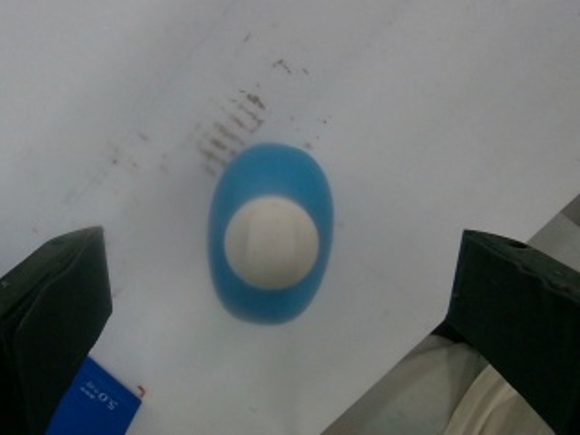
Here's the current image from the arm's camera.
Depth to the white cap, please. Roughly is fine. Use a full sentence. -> The depth at the white cap is 13 cm.
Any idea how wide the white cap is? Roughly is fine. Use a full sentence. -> To grasp the white cap, the gripper must open about 3 cm.
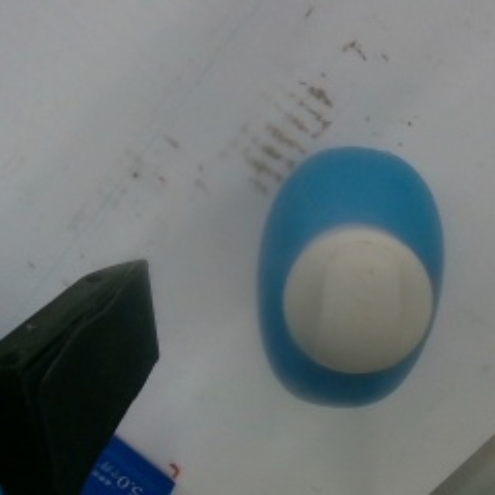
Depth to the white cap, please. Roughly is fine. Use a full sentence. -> The depth at the white cap is 9 cm.
